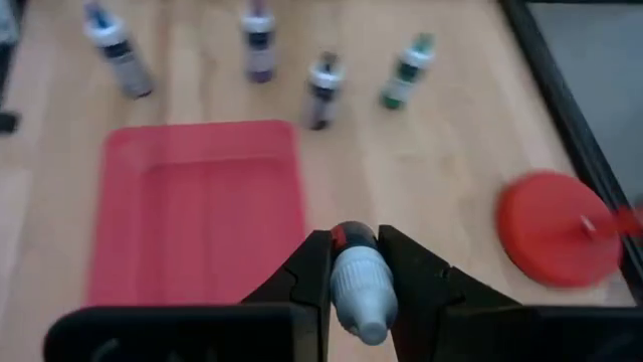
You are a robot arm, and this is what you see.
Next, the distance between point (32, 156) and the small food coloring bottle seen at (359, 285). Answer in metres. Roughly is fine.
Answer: 0.43
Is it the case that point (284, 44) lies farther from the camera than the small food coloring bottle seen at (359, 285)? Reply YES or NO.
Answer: YES.
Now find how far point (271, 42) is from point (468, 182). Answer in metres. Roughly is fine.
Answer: 0.30
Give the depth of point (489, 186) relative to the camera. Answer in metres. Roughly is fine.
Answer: 0.42
